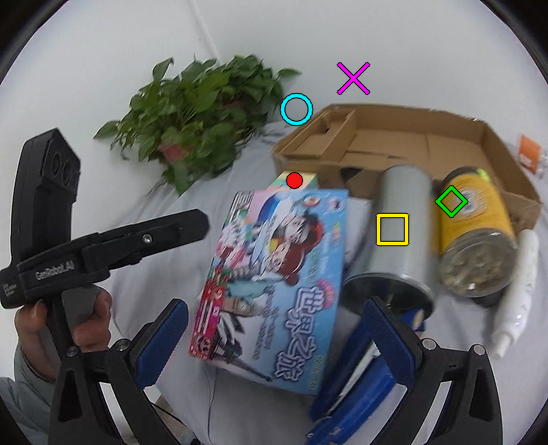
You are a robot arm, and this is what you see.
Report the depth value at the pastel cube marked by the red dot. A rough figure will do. Roughly 30 cm from the viewpoint.
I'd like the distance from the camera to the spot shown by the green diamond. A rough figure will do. 16 cm from the camera.
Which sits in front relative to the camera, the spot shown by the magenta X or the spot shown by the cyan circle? That's the spot shown by the magenta X.
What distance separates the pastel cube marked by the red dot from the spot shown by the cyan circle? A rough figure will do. Approximately 56 cm.
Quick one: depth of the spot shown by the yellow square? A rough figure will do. About 17 cm from the camera.
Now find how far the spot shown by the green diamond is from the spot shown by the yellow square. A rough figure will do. Approximately 8 cm.
